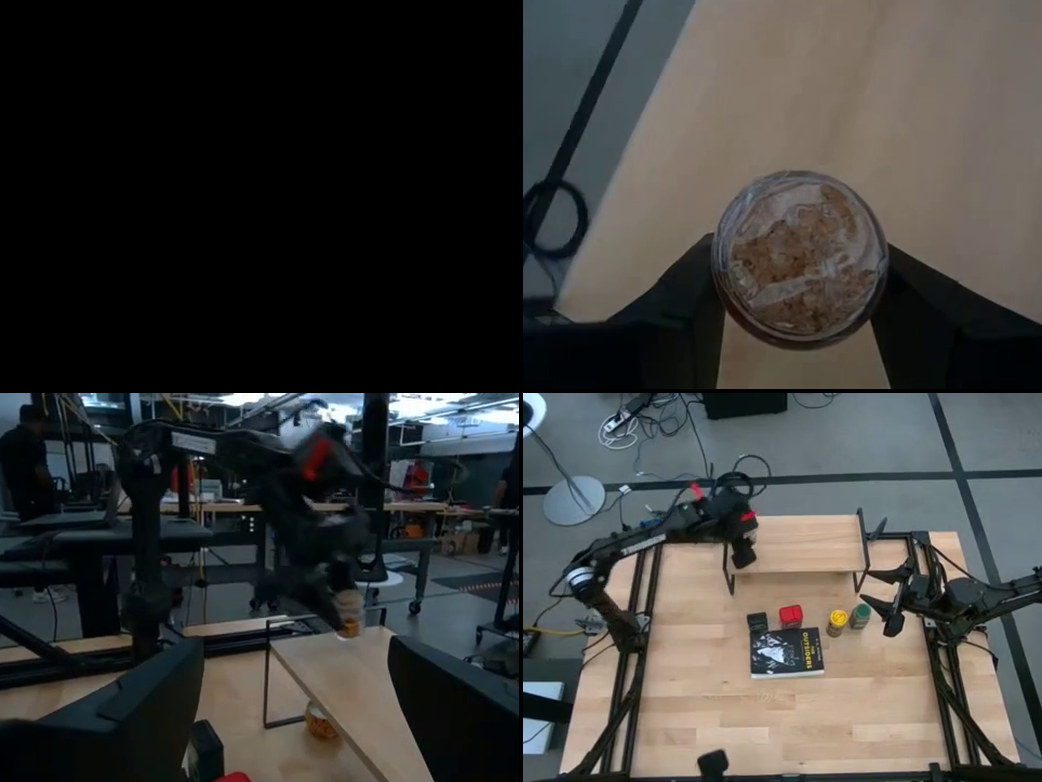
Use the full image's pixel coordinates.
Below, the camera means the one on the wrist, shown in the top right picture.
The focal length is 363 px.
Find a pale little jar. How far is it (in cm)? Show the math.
Position in the image: (799, 259)
Edges: (800, 171), (800, 348)
Size in the image = 348 − 171 = 177 px
Actual size ≈ 3.7 cm
Distance from the camera = focal length × actual size ÷ size in the image = 363 × 3.7 ÷ 177 = 7.6 cm
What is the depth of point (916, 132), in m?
0.15
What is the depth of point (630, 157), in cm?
18.3
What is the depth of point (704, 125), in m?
0.18
